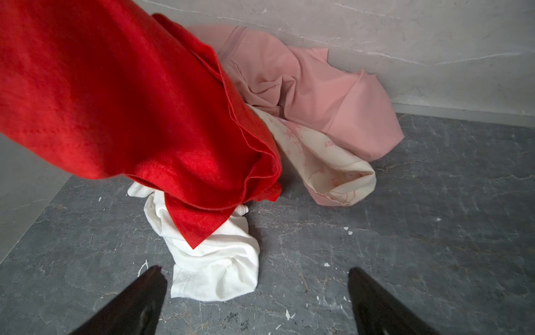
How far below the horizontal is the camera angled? around 59 deg
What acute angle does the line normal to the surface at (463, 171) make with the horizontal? around 90 deg
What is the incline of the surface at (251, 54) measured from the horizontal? around 32 deg
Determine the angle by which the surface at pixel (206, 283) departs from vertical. around 78 deg
